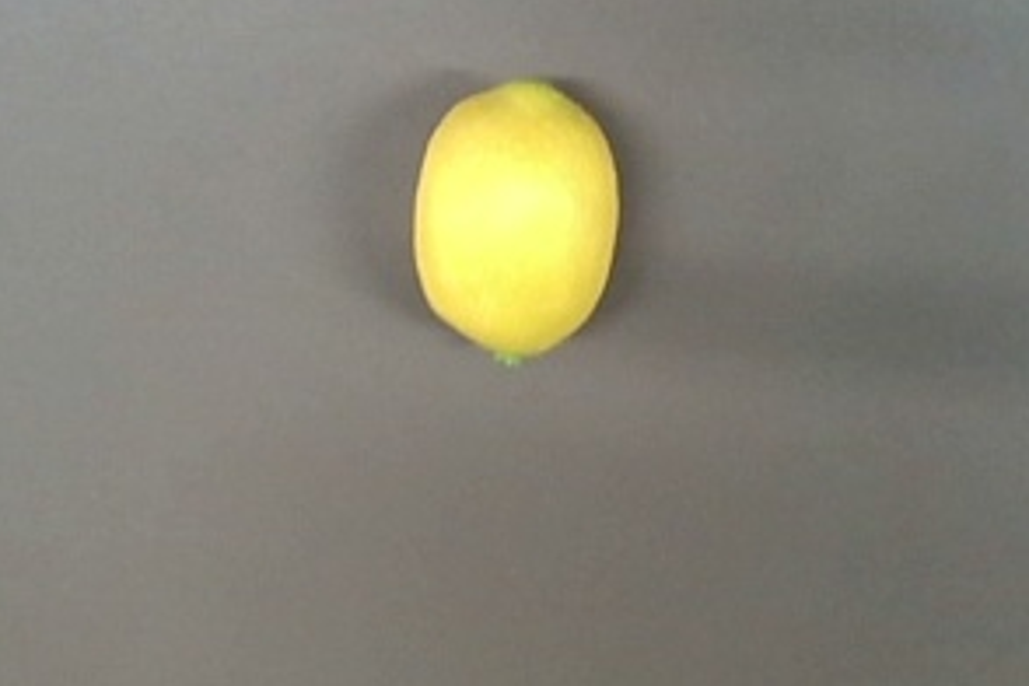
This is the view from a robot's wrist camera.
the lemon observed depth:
39.8 centimeters
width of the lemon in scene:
6.1 centimeters
